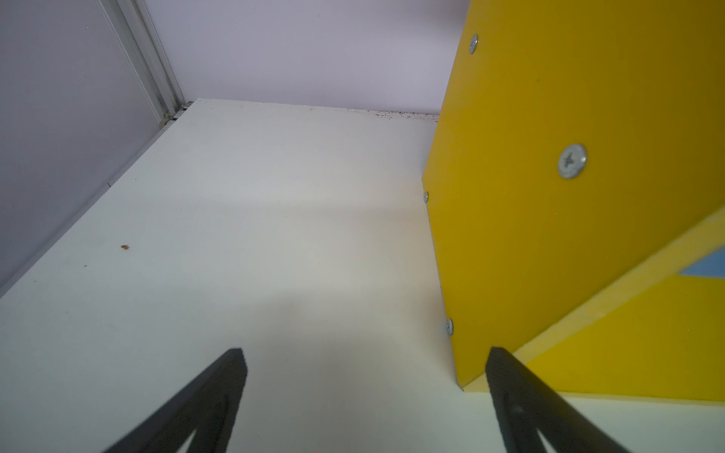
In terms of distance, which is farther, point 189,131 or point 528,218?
point 189,131

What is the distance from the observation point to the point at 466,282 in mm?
160

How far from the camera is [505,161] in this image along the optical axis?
12.6 centimetres

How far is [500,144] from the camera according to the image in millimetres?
131

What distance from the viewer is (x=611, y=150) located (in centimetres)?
7.4

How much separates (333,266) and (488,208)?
12.6cm

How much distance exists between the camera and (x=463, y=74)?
0.609 ft

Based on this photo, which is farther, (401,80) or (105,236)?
(401,80)

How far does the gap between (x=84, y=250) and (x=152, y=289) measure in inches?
3.00

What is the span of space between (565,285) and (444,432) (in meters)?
0.114

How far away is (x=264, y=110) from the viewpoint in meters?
0.376

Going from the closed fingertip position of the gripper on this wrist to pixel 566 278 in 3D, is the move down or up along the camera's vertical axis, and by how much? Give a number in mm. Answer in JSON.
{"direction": "up", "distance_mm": 31}

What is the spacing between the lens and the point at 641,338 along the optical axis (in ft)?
0.609

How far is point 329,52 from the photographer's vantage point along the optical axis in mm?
366

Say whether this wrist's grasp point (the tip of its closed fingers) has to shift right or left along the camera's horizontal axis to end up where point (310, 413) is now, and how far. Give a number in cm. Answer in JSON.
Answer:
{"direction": "left", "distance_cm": 3.1}

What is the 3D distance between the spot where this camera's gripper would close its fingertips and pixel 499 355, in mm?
48

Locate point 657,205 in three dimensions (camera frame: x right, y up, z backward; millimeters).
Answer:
(72, 3, -62)

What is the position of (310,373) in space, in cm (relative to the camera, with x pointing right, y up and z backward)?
(-3.4, -9.2, -16.0)

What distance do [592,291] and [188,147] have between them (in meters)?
0.375

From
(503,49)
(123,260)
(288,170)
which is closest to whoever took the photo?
(503,49)

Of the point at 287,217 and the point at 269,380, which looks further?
the point at 287,217

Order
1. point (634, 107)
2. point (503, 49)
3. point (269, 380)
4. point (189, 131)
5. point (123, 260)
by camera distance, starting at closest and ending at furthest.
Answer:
point (634, 107) → point (503, 49) → point (269, 380) → point (123, 260) → point (189, 131)

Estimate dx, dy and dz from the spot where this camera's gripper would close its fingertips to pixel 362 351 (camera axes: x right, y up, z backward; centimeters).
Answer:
(-0.1, -3.4, -7.5)

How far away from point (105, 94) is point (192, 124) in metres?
0.096

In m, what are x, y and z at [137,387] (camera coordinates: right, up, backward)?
(-0.134, -0.094, -0.150)

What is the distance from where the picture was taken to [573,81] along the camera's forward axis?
89 millimetres
